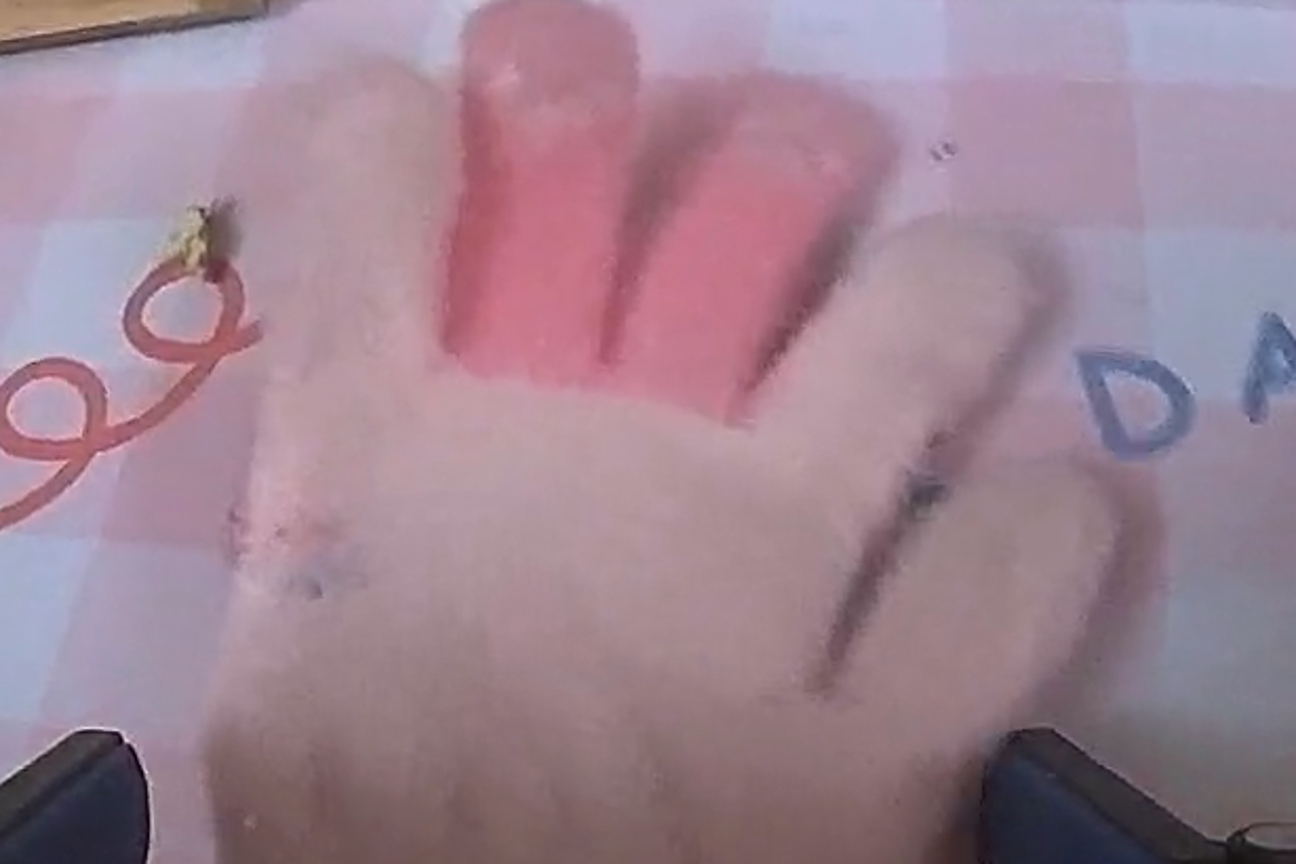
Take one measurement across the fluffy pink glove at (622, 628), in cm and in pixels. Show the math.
Physical size ≈ 8.9 cm
Edge pixels: (239, 591), (1057, 671)
Size in pixels = √((1057 - 239)² + (671 - 591)²) = 822 px
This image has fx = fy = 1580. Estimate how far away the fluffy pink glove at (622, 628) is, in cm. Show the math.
Distance from the camera = focal length · physical size / size in pixels = 1580 · 8.9 / 822 = 17.1 cm
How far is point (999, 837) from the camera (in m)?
0.143
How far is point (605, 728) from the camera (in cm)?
15.6
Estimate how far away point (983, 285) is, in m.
0.186
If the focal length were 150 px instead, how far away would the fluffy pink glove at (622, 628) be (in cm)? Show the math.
Distance from the camera = focal length · physical size / size in pixels = 150 · 8.9 / 822 = 1.6 cm
